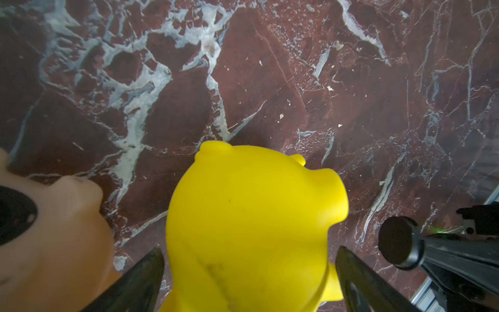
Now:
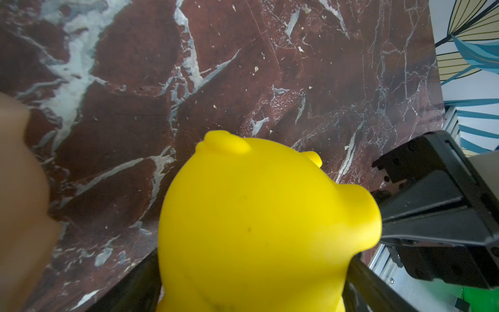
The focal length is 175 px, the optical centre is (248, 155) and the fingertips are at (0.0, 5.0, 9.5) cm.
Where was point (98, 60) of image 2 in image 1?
[147, 131]
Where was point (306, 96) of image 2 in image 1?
[335, 134]
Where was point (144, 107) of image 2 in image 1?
[181, 164]
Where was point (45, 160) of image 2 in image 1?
[112, 211]
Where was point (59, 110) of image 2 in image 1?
[120, 173]
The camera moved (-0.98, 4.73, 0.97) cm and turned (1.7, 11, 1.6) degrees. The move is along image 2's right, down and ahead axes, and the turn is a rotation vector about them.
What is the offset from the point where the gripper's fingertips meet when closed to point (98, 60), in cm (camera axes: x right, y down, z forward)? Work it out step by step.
In image 1: (147, 131)
Lens distortion: small
With the camera's turn undone = (147, 131) rotated by (-1.7, -11, -1.6) degrees = (96, 137)
Parallax in y = 137 − 60 = 77 px
Pixels from centre = 137 − 155 = -18 px
Depth = (focal length × move down − pixels from centre × move ahead) ÷ parallax = (175 × 4.73 − (-18) × 0.97) ÷ 77 = (827.75 − (-17.46)) ÷ 77 = 845.21 ÷ 77 = 11.0 cm
Right of the camera ≈ -9.5 cm
Down from the camera ≈ -5.6 cm
Offset = (right, down, depth) − fingertips = (-9.5, -5.6, 11.0) − (0.0, 5.0, 9.5) = (-9.5, -10.6, 1.5) cm
Would the fingertips close on that exact spot? no
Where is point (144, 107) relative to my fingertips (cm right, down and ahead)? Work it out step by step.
In image 1: (181, 164)
Lens distortion: small
With the camera's turn undone = (181, 164) rotated by (-1.7, -11, -1.6) degrees = (139, 173)
Parallax in y = 173 − 107 = 66 px
Pixels from centre = 173 − 155 = 18 px
Depth = (focal length × move down − pixels from centre × move ahead) ÷ parallax = (175 × 4.73 − 18 × 0.97) ÷ 66 = (827.75 − 17.46) ÷ 66 = 810.29 ÷ 66 = 12.3 cm
Right of the camera ≈ -7.3 cm
Down from the camera ≈ -3.2 cm
Offset = (right, down, depth) − fingertips = (-7.3, -3.2, 12.3) − (0.0, 5.0, 9.5) = (-7.3, -8.2, 2.8) cm
Would the fingertips close on that exact spot? no
